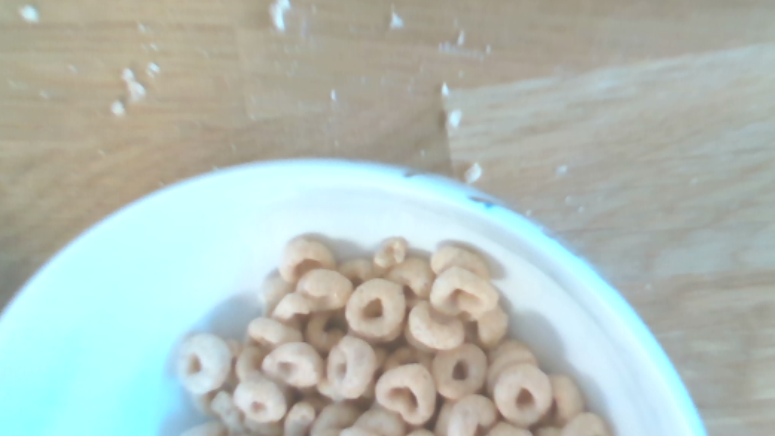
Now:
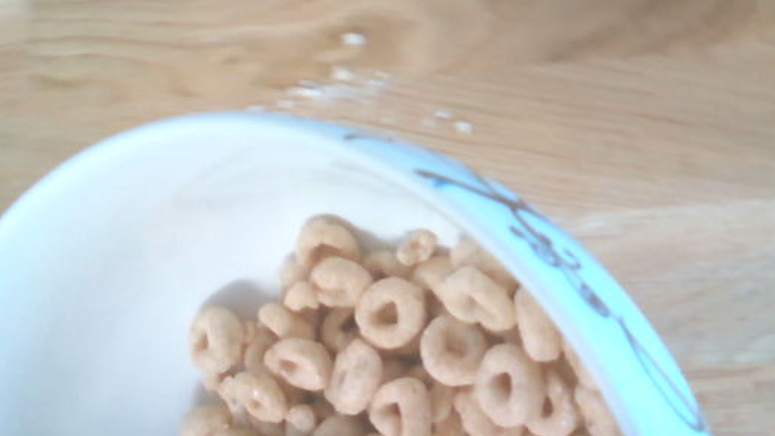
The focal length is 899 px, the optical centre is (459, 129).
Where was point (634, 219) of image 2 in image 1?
[658, 73]
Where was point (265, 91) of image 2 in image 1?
out of view
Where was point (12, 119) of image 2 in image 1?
out of view
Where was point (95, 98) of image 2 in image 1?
out of view
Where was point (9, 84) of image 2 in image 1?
out of view
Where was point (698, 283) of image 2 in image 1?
[752, 155]
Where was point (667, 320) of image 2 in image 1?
[710, 208]
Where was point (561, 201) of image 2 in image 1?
[557, 56]
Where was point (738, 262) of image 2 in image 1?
out of view
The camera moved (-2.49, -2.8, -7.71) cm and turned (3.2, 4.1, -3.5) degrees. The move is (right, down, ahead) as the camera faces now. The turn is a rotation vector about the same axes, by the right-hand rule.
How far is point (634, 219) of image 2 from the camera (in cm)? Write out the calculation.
Match in image 1: (658, 73)
Lens distortion: small
With the camera's turn undone = (658, 73) rotated by (-3.2, -4.1, 3.5) degrees = (593, 134)
Parallax in y = 134 - 219 = -85 px
Pixels from centre = 134 - 129 = 5 px
Depth = (focal length * move down - pixels from centre * move ahead) / parallax = (899 * (-2.8) - 5 * (-7.71)) / (-85) = (-2517.2 - (-38.55)) / (-85) = -2478.65 / (-85) = 29.2 cm
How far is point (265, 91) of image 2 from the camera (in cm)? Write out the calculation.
Match in image 1: out of view, so can't triangulate
Depth: about 30.3 cm
